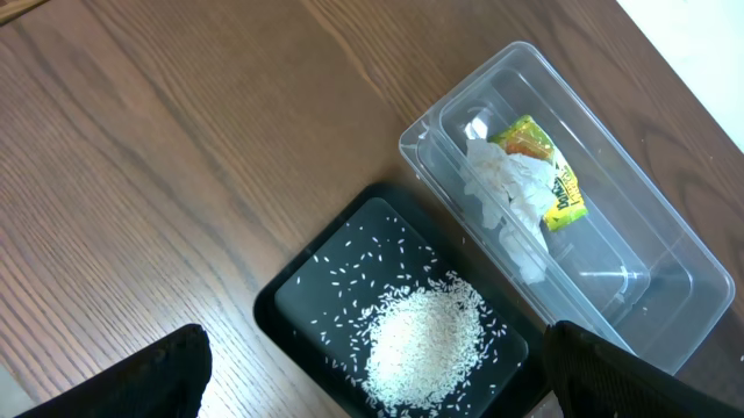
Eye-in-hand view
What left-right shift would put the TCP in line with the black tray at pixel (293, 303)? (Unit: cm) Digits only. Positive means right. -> -8.3
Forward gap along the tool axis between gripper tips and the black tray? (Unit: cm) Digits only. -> 23.6
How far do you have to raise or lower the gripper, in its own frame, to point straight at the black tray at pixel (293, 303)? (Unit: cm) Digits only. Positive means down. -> 18.7
